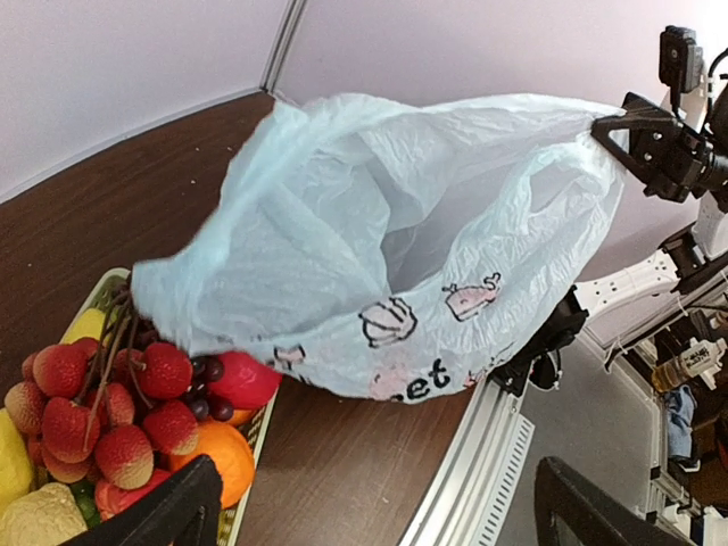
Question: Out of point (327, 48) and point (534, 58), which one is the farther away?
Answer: point (327, 48)

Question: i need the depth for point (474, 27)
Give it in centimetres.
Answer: 55.6 cm

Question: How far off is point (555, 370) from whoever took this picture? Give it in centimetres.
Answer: 63.8 cm

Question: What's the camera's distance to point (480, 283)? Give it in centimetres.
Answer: 24.7 cm

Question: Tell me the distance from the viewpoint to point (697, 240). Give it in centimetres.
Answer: 46.6 cm

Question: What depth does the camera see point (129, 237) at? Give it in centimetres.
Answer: 44.3 cm

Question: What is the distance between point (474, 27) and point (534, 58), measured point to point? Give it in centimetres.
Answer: 11.8 cm

